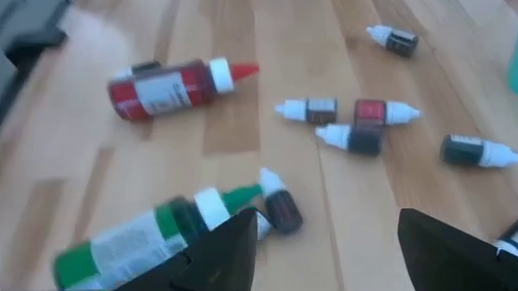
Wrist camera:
> Would a line sliding down from the top of the photo reach the red bottle located at [156, 90] before the green bottle located at [103, 262]?
Yes.
> By the rule that equal-sized things look smaller with distance, which of two equal-sized objects at these positions would seem largest, the green bottle located at [103, 262] or the red bottle located at [156, 90]?
The green bottle.
> Would cropping away the right half of the photo leave the green bottle located at [103, 262] in it?
Yes.
> In a depth map where nearer surfaces are rendered brighter, which of the green bottle located at [103, 262] or the red bottle located at [156, 90] would appear brighter?
The green bottle.
